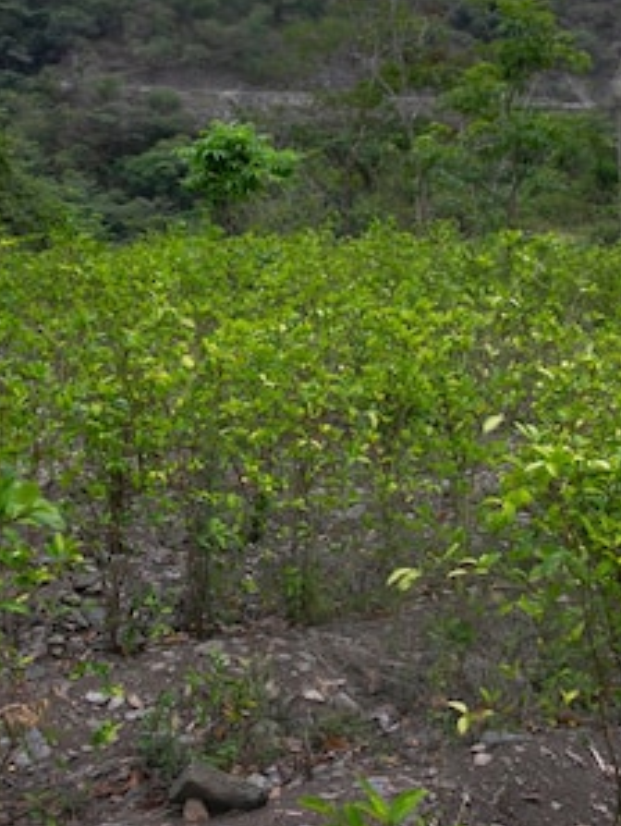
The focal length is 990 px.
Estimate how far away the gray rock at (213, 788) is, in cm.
252.9
